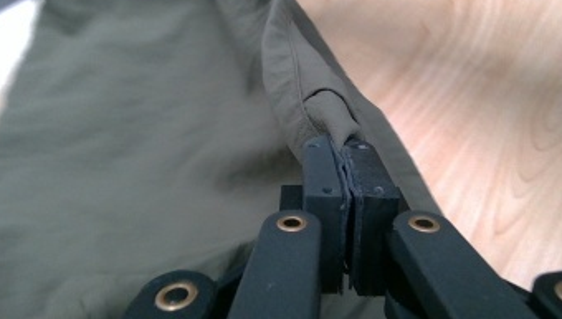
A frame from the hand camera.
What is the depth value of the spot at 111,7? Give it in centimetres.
Roughly 34.2 cm.
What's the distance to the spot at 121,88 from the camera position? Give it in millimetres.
I'd estimate 292 mm.
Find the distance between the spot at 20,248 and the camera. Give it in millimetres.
Depth: 231 mm.
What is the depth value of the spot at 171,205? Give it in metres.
The spot at 171,205 sits about 0.240 m away.
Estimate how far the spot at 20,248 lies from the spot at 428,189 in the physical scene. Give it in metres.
About 0.260 m.
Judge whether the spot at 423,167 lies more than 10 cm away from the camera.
Yep
